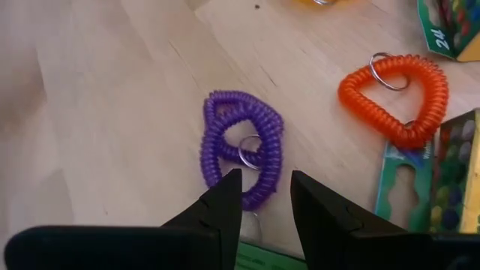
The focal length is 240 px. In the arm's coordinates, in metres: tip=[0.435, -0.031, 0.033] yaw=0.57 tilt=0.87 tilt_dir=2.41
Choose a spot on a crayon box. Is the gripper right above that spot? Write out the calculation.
Crayon box: at (442, 180)
Spot straight below the gripper: (268, 185)
Error right in the image ≈ 0.069 m
Error up in the image ≈ -0.006 m, after correcting for the viewing angle (in raw pixels, the point is above the landing spot)
Image right, in the arm's axes = (cos(yaw), sin(yaw)) = (cos(0.57), sin(0.57)) = (0.842, 0.540)
Image up, in the arm's axes = (-sin(yaw), cos(yaw)) = (-0.540, 0.842)
Move = error right · image right + error up · image up = 0.069 · (0.842, 0.540) + (-0.006) · (-0.540, 0.842) = (0.061, 0.032) m
Target = tip + move = (0.435, -0.031) + (0.061, 0.032) = (0.496, 0.001) m
Length of the move = √(0.061² + 0.032²) = 0.069 m
Lined up (within 0.02 m)? 0.069 ≥ 0.02, so no
